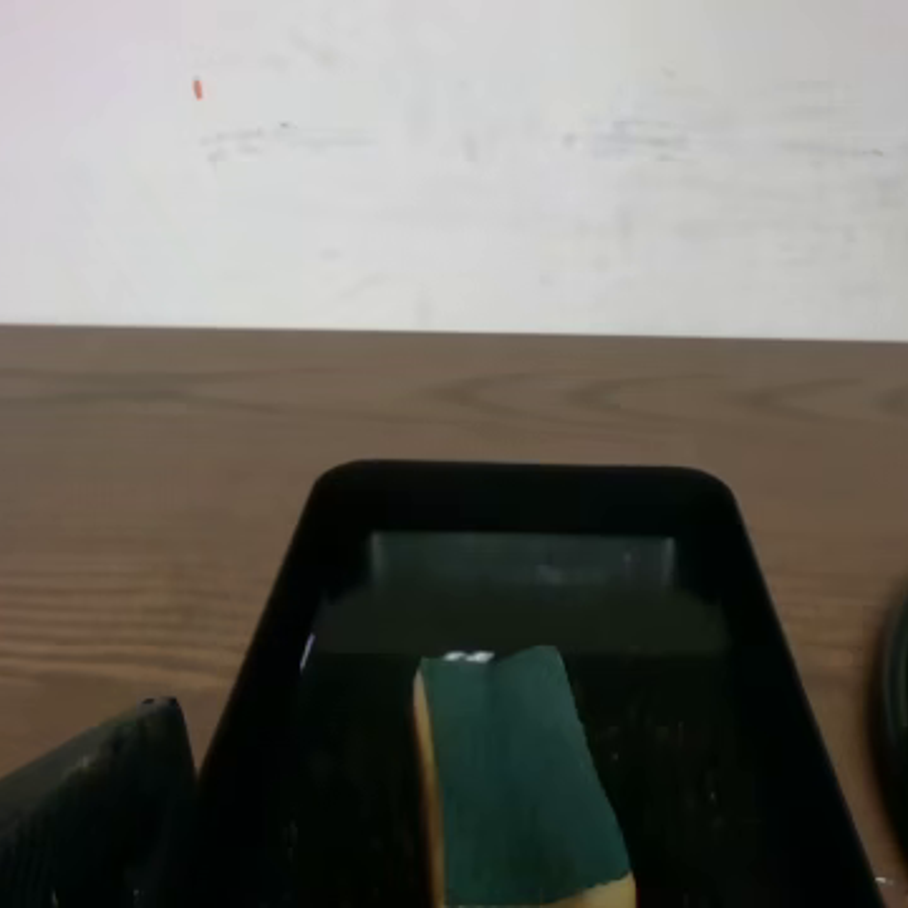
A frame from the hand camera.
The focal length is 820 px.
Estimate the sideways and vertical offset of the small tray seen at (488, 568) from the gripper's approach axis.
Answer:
Left by 2.7cm; down by 14.1cm
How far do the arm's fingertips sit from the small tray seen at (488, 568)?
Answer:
About 28.4cm
